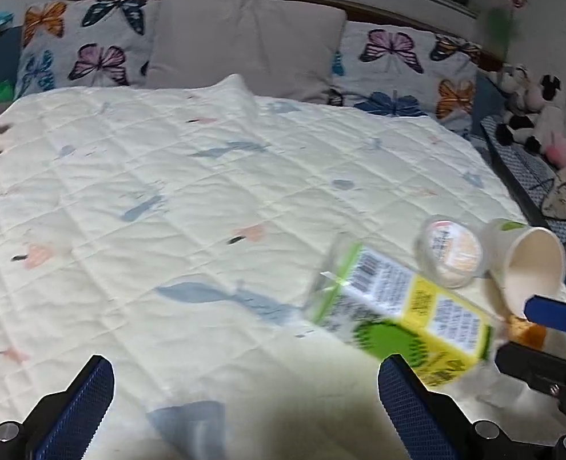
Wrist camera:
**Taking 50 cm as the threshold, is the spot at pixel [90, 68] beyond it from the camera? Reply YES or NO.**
YES

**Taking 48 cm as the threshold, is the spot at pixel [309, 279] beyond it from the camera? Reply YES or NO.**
NO

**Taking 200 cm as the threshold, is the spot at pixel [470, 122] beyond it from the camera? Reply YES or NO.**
NO

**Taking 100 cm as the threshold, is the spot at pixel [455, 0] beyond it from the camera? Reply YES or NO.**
YES

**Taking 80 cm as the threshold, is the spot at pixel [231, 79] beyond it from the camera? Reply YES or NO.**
NO

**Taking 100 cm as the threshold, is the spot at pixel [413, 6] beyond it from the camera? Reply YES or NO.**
YES

